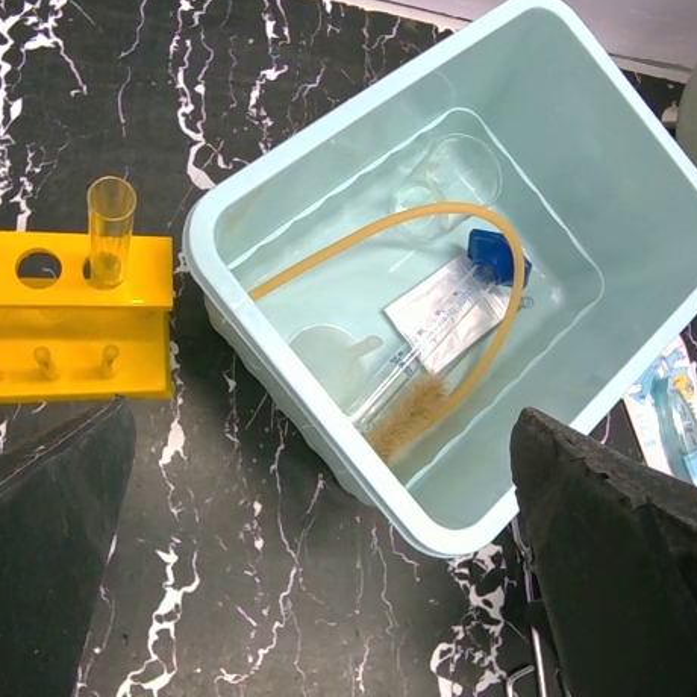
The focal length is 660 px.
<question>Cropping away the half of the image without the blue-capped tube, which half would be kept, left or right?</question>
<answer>right</answer>
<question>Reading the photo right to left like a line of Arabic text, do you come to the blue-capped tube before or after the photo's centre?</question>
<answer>before</answer>
